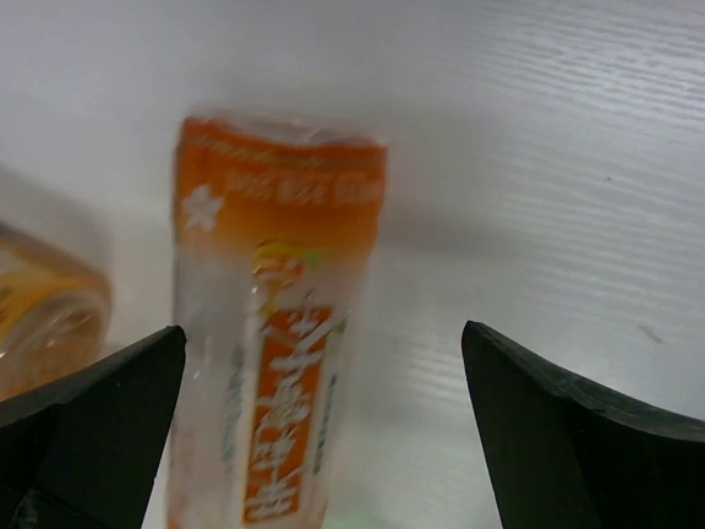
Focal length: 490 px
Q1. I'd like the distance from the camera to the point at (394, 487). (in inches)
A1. 8.6 inches.

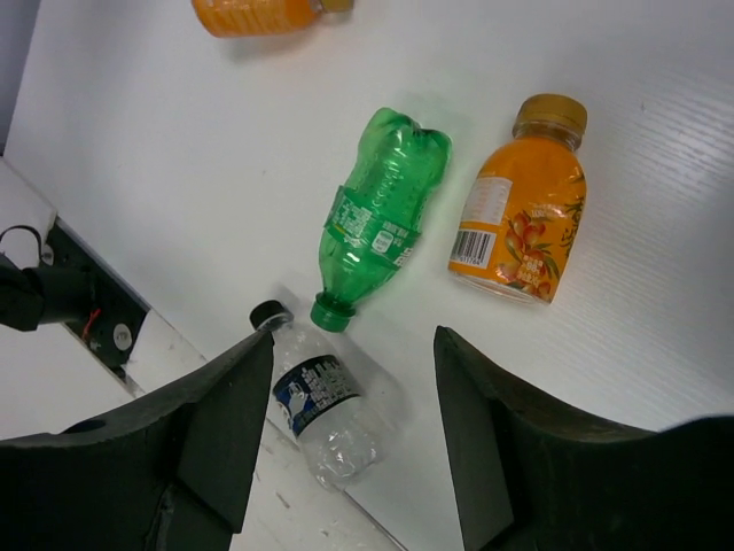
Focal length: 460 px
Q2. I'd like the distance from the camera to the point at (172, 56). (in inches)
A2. 17.7 inches.

